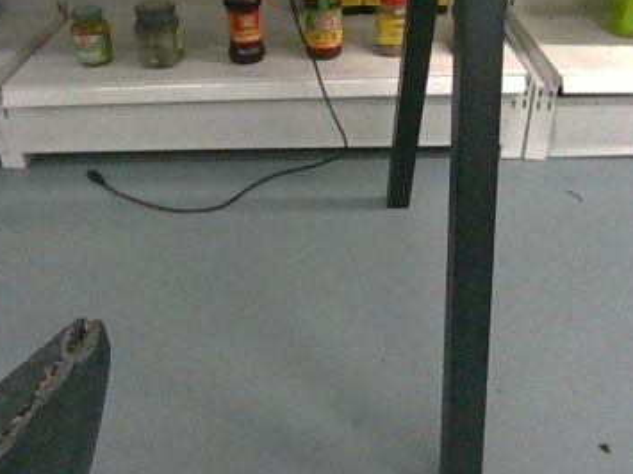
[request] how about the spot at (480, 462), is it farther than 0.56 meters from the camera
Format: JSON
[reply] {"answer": true}
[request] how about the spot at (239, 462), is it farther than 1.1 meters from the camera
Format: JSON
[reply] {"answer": false}
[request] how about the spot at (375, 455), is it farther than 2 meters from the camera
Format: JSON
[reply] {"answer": false}
